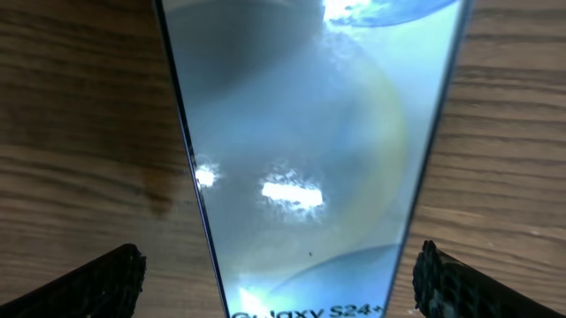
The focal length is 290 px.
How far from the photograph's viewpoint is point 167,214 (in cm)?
10.9

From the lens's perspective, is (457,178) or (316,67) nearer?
(316,67)

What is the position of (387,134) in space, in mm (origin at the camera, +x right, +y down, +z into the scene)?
(33, -8, 90)

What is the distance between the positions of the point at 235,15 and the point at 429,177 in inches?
3.44

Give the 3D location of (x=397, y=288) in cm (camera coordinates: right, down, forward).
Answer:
(5.7, 6.5, 14.3)

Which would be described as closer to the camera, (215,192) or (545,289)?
(215,192)

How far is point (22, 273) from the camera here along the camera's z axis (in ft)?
0.398

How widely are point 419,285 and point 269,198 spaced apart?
0.200 feet

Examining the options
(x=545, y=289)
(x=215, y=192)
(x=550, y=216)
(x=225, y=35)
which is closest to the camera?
(x=225, y=35)

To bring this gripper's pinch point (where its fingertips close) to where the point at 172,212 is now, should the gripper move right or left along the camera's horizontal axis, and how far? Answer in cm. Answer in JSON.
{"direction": "left", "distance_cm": 4.1}

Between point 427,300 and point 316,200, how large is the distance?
49 millimetres

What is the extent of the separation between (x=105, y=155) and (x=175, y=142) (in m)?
0.024

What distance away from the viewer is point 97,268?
0.244ft

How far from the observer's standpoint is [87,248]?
4.56 inches

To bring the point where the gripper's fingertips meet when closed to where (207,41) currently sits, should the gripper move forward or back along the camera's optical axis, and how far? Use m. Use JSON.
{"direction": "back", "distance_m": 0.019}

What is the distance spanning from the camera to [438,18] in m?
0.073

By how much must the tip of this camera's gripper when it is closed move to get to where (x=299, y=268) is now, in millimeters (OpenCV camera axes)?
(7, 11, 21)

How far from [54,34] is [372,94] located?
0.288ft

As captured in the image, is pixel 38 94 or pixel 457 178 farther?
pixel 457 178

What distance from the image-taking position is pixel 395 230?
10.9 centimetres

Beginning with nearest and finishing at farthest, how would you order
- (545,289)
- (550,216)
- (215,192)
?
(215,192) < (550,216) < (545,289)

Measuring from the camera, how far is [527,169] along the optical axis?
0.357 ft

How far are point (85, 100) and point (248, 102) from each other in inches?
1.90

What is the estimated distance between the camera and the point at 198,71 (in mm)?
80

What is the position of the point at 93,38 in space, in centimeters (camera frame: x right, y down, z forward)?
(-5.1, -3.2, 7.6)

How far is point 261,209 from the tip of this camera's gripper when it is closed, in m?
0.019

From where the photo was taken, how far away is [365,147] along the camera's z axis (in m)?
0.091
